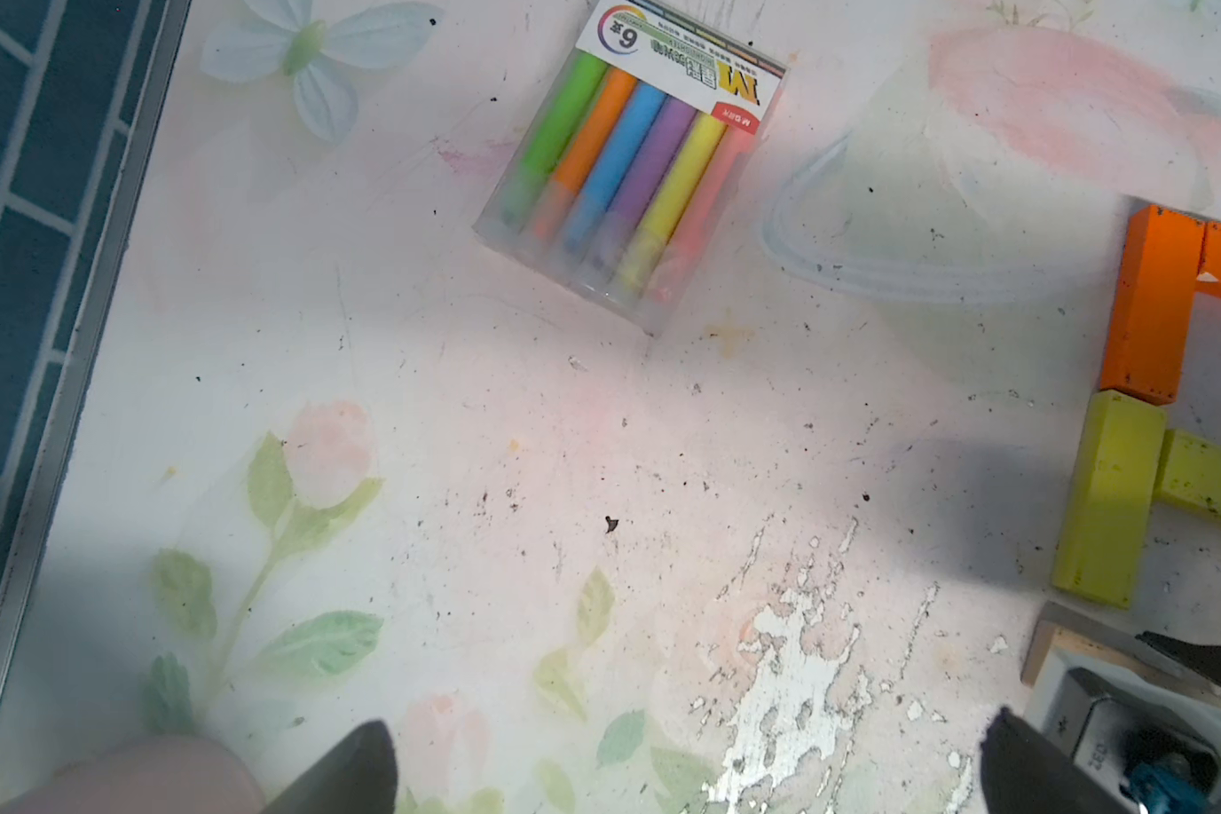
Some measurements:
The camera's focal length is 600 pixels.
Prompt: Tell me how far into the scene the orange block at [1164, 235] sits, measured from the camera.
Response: Roughly 11.6 inches.

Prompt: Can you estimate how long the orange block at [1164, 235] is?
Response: Roughly 3.6 inches.

